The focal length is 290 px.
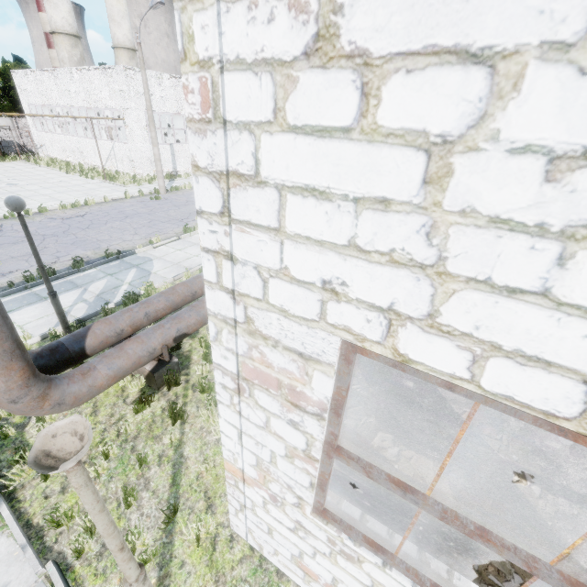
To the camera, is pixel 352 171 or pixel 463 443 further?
pixel 463 443

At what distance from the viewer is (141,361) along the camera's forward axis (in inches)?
216

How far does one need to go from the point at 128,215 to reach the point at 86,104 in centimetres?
1717

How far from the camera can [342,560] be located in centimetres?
282

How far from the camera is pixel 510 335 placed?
1240mm

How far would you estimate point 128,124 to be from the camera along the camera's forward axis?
77.7 ft

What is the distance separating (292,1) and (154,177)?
29.3m

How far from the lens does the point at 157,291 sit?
9602 millimetres

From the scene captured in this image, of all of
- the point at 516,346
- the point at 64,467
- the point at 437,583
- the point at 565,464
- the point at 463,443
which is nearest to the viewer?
the point at 516,346

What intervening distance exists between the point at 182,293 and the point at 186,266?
13.9 feet

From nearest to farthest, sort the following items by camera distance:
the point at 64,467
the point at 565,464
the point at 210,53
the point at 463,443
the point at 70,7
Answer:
the point at 210,53 → the point at 64,467 → the point at 463,443 → the point at 565,464 → the point at 70,7

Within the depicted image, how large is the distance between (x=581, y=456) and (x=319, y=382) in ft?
19.5

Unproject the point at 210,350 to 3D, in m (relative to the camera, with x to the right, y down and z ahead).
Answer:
(-1.97, 1.36, 6.96)

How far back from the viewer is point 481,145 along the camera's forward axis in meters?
1.04

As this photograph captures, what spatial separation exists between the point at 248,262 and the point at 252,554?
4.21 m

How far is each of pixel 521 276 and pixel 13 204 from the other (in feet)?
25.8

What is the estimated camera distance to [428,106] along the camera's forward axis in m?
1.07

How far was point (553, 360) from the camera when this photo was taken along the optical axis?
1.20 metres

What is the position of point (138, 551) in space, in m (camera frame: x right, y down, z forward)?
(-2.04, 3.41, 3.87)

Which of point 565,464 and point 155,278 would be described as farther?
point 155,278

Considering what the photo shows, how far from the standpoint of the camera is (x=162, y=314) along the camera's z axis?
22.6ft

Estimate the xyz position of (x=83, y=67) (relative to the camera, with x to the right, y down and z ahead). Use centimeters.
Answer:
(-1694, -1827, 2372)

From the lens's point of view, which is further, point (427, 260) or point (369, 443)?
point (369, 443)
